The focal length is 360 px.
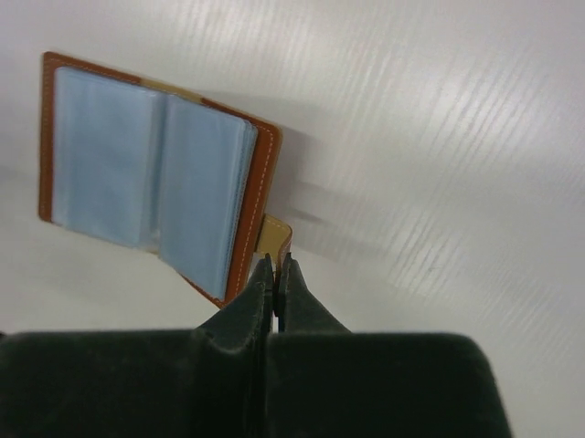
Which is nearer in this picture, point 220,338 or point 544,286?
point 220,338

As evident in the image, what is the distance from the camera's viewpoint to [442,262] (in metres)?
0.202

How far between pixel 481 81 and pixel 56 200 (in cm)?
24.6

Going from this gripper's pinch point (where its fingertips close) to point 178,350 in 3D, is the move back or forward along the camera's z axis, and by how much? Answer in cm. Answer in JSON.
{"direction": "back", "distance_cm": 11.6}

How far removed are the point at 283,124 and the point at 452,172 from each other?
0.092 meters

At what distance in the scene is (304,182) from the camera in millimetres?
199

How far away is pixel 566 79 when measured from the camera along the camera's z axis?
0.546ft

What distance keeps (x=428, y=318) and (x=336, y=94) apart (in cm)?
14.0

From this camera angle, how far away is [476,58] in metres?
0.169

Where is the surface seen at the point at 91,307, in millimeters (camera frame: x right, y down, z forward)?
(-142, 61, 248)

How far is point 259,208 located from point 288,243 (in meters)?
0.021

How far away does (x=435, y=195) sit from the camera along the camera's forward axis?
191 mm

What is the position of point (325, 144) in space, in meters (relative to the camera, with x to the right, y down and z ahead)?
(0.016, -0.041, 0.191)

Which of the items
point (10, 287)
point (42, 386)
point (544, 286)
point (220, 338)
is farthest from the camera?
point (10, 287)

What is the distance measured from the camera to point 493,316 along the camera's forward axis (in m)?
0.208

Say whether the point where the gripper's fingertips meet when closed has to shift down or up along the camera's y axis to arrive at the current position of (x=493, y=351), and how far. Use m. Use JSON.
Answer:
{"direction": "down", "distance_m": 0.060}

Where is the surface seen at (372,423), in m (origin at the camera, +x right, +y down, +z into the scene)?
(0.006, 0.017, 0.029)

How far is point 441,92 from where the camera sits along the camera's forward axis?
176mm

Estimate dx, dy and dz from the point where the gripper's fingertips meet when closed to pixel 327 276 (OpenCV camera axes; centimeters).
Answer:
(2.6, 1.4, 6.5)

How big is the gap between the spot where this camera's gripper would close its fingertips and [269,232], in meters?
0.028

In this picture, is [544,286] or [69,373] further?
[544,286]

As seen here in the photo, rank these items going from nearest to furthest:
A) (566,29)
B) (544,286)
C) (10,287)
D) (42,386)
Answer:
(42,386) < (566,29) < (544,286) < (10,287)

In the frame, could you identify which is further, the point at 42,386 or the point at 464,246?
the point at 464,246

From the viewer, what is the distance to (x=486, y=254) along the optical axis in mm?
197

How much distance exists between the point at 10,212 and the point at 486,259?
297 mm

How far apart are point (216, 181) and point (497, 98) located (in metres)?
0.143

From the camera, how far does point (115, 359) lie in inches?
1.28
